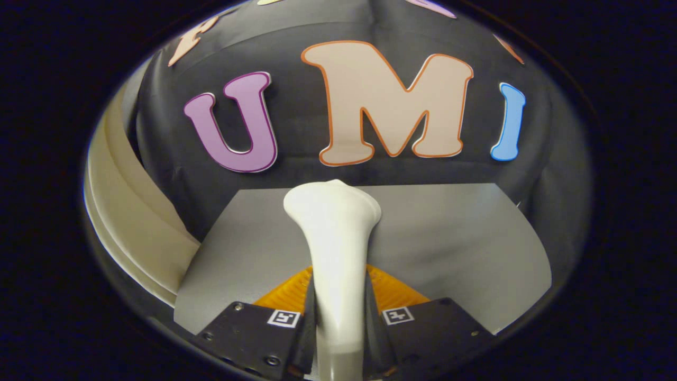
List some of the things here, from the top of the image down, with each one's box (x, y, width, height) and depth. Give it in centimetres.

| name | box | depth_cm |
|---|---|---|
| beige letter cutout | [301, 41, 172, 125] | 23.9 |
| purple letter cutout | [184, 72, 93, 101] | 23.8 |

